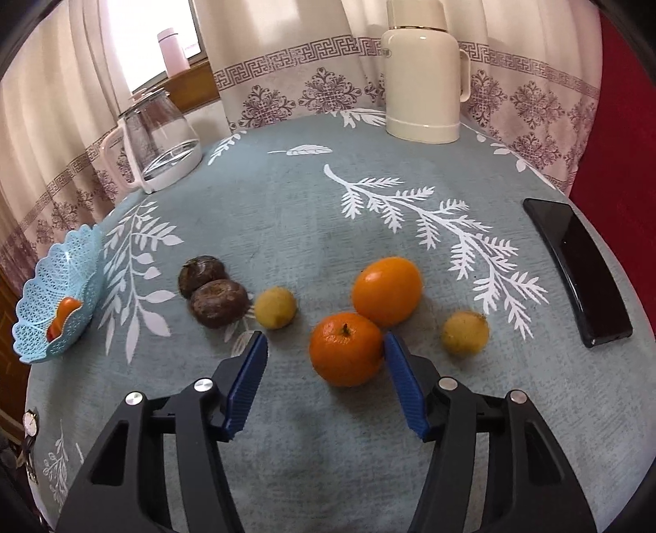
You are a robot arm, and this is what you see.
Prompt: Tell me the distance from the camera to the surface at (153,216). Measure in millimeters.
Response: 312 millimeters

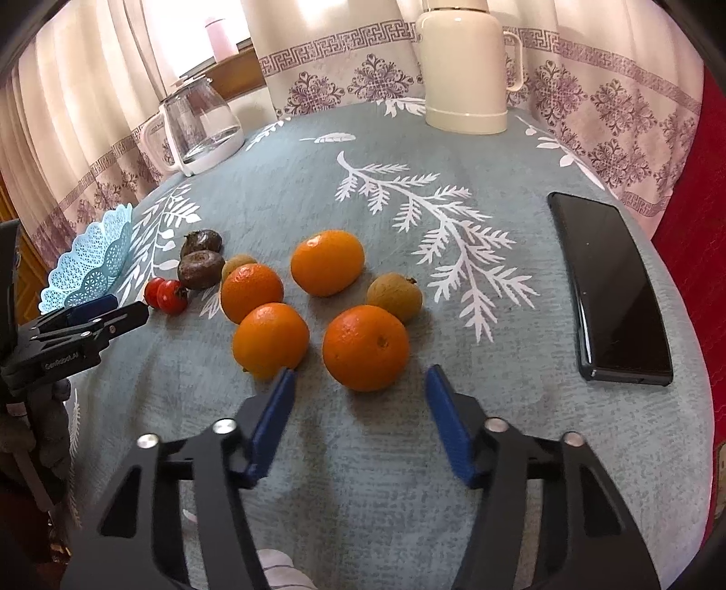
Prompt: Tell me the distance from the camera to the surface at (389,187). Measure in millimeters.
Response: 237 millimeters

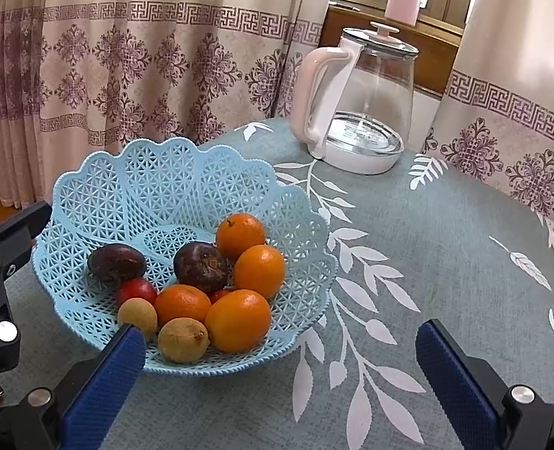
Prompt: Tell me the distance from the camera to the surface at (452,395). Measure in millimeters.
Response: 81 millimeters

